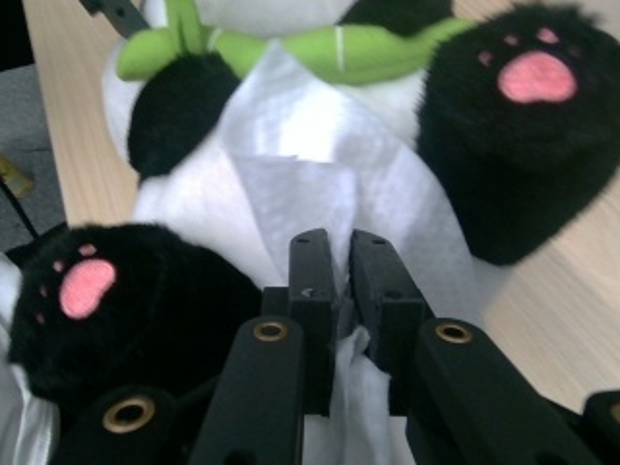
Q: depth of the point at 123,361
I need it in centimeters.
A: 8.8 cm
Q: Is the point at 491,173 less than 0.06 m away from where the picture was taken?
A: no
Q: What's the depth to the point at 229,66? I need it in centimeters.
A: 12.9 cm
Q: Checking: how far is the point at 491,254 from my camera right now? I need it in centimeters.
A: 10.3 cm
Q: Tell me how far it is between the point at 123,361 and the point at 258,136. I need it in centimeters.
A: 6.1 cm
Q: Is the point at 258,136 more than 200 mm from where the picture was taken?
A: no
